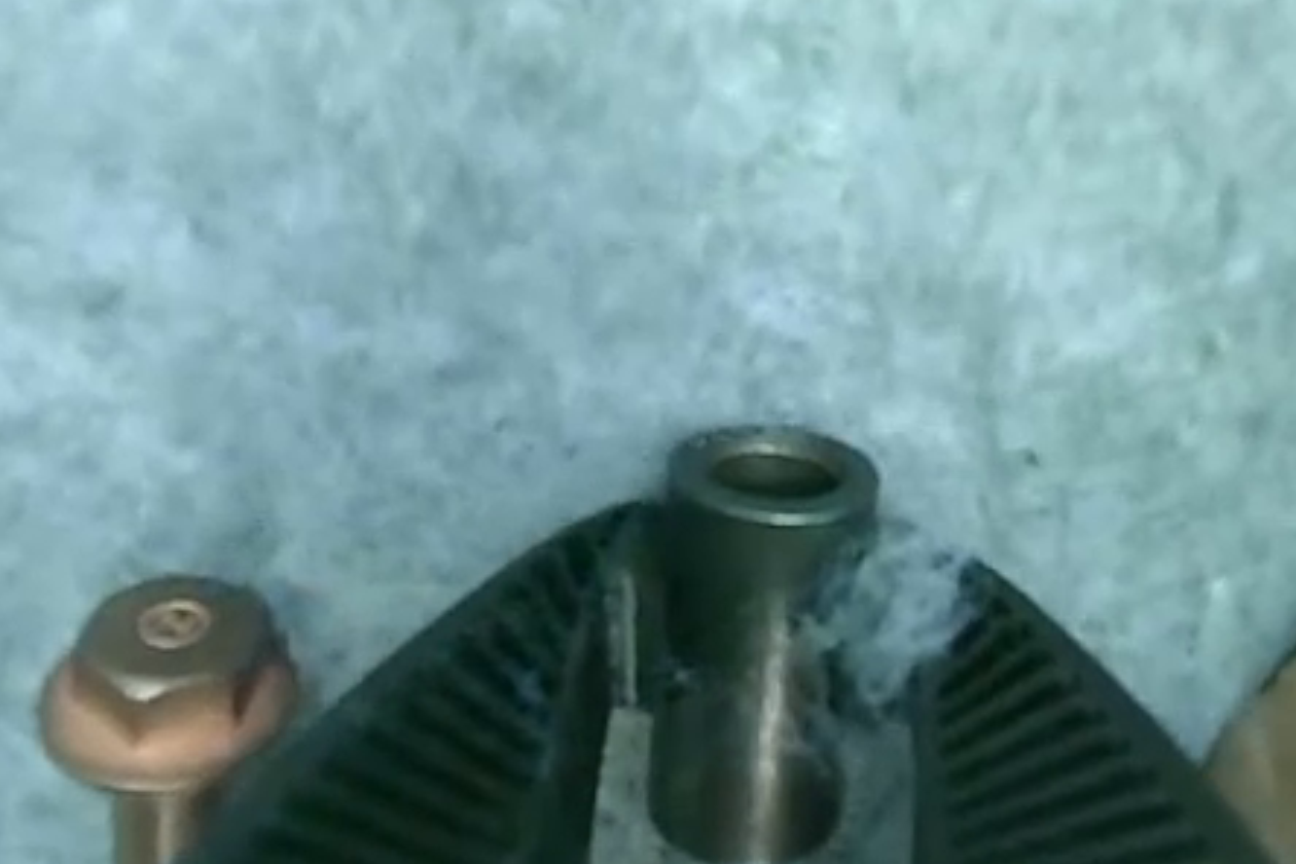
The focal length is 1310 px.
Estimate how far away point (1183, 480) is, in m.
0.117
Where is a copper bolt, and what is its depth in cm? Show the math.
Pixel: (179, 681)
Edges: (74, 650), (227, 772)
Apparent span = √((227 - 74)² + (772 - 650)²) = 196 px
True span ≈ 1.6 cm
Distance = focal length × true span / apparent span = 1310 × 1.6 / 196 = 10.7 cm
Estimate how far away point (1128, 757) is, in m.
0.092
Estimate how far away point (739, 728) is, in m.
0.105
